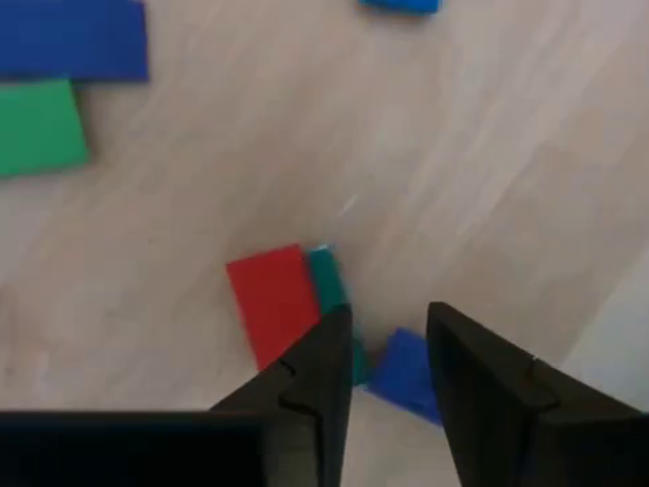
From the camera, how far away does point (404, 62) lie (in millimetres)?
117

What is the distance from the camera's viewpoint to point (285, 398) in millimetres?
61

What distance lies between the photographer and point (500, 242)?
0.411 feet

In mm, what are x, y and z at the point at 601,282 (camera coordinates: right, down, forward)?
(85, 12, 130)

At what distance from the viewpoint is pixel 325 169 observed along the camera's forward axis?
4.66 inches

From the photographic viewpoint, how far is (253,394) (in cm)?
6.3

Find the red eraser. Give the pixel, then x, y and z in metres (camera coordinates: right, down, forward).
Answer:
(272, 305), at (-0.013, 0.016, 0.115)

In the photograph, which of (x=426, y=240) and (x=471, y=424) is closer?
(x=471, y=424)

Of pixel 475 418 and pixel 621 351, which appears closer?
pixel 475 418

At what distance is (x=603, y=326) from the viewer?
0.131 m

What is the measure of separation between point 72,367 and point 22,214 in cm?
4.2

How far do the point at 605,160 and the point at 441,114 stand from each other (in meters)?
0.053

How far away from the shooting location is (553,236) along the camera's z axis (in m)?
0.127

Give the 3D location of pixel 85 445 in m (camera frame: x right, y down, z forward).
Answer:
(-0.019, 0.016, 0.036)

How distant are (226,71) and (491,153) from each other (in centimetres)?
7.5

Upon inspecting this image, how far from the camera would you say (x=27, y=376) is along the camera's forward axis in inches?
4.62

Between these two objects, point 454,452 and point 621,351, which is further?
point 621,351
